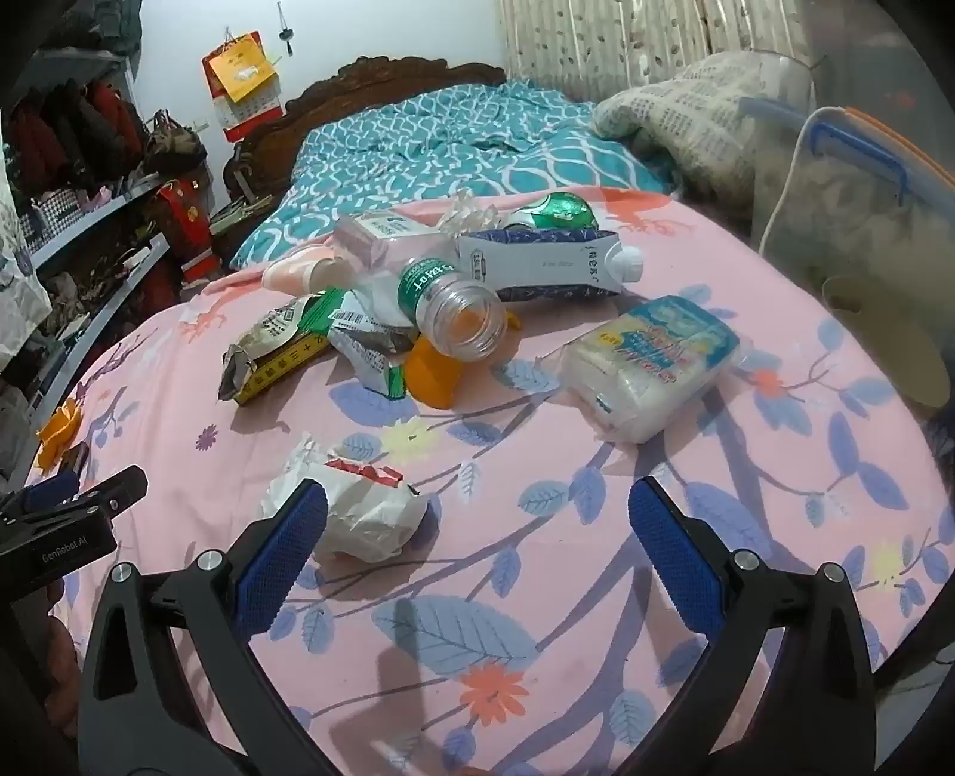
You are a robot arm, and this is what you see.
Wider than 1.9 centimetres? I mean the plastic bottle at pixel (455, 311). yes
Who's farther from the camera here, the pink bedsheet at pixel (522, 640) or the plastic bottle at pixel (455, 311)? plastic bottle
